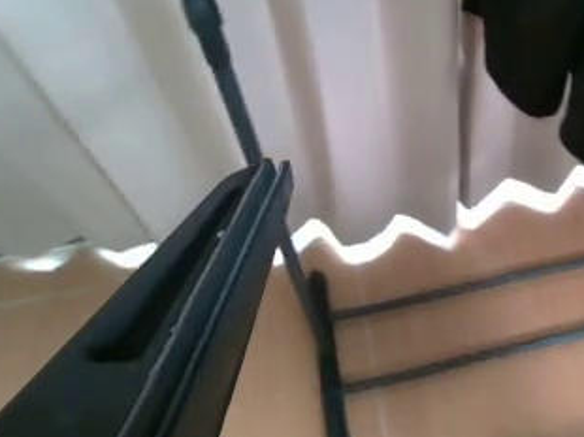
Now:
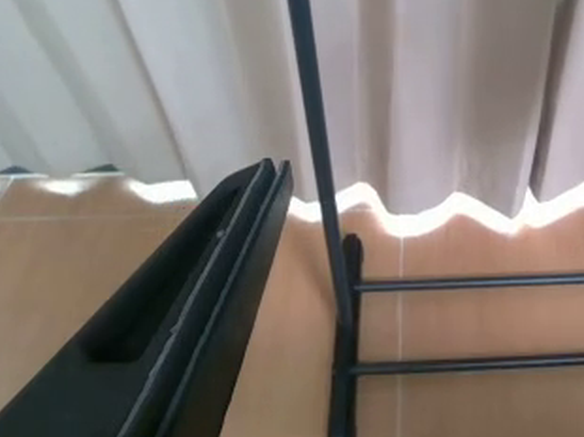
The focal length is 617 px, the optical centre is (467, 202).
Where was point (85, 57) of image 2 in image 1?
[47, 168]
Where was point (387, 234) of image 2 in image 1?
[344, 264]
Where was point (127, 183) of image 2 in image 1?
[99, 252]
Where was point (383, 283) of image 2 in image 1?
[349, 310]
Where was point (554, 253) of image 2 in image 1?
[487, 254]
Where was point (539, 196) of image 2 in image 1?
[468, 204]
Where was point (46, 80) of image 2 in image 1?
[10, 188]
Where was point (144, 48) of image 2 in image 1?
[105, 162]
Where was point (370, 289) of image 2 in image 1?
[339, 317]
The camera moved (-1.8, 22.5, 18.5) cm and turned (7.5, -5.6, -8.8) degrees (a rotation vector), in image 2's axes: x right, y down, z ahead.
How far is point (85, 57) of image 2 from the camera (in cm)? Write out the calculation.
Same point in image 1: (47, 168)
Lens distortion: too large to triangulate
Depth ≈ 102.9 cm
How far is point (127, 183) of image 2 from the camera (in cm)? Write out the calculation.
Same point in image 1: (99, 252)
Lens distortion: small
With the camera's turn undone = (99, 252) rotated by (-7.5, 5.6, 8.8) degrees = (163, 279)
Parallax in y = 279 - 183 = 96 px
Pixels from centre = 279 - 202 = 77 px
Depth = (focal length × move down - pixels from centre × move ahead) / parallax = (617 × 22.5 - 77 × 18.5) / 96 = (13882.5 - 1424.5) / 96 = 12458 / 96 = 129.8 cm
